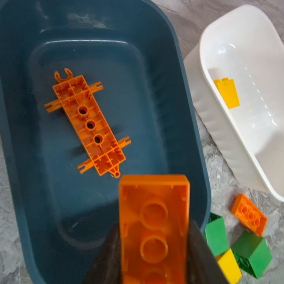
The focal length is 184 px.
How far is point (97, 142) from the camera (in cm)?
19.5
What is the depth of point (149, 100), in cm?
24.2
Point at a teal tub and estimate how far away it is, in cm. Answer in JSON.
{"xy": [14, 72], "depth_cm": 16.0}
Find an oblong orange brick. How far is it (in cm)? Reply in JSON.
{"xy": [152, 200], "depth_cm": 8.2}
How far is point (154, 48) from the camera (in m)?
0.223
